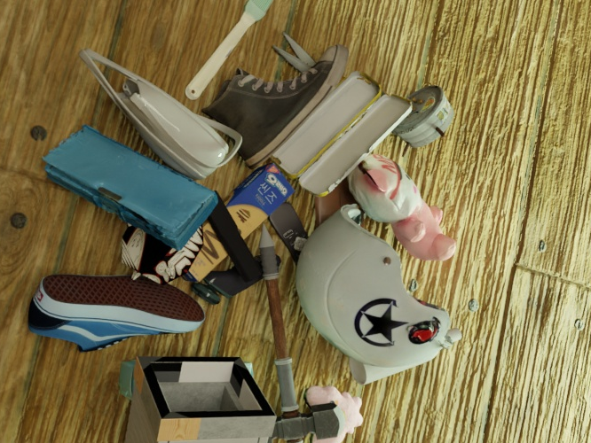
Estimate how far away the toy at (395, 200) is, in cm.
126.6
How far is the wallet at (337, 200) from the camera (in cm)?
128.3
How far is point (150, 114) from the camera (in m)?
1.016
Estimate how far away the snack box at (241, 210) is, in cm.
118.3
